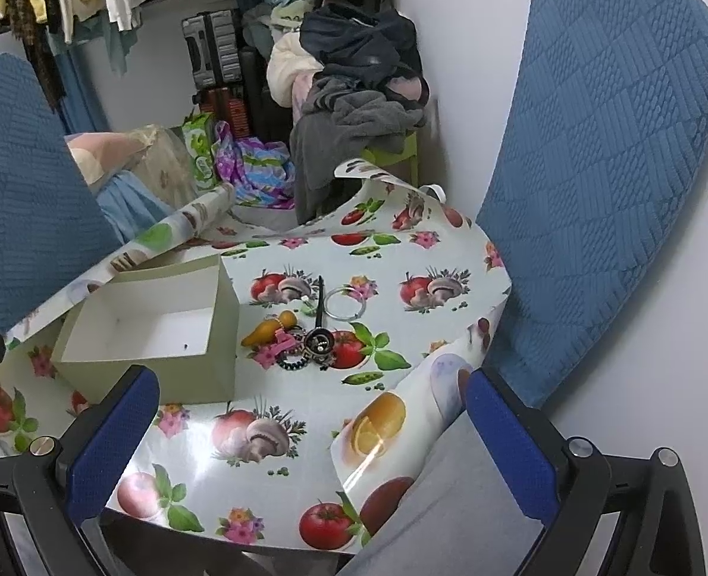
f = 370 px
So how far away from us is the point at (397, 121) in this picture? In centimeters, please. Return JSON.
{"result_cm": 84.0}
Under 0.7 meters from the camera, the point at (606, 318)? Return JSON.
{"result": true}
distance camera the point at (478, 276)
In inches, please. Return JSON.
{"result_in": 21.7}
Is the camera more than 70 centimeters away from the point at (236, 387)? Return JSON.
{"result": false}
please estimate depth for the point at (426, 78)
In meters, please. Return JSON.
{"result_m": 1.099}
